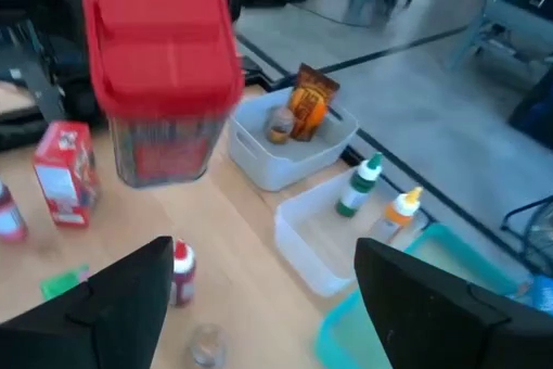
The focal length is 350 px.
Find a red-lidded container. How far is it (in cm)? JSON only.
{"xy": [167, 79], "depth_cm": 11.2}
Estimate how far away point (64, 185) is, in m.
0.405
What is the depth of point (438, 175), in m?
1.954
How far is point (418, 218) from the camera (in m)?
0.476
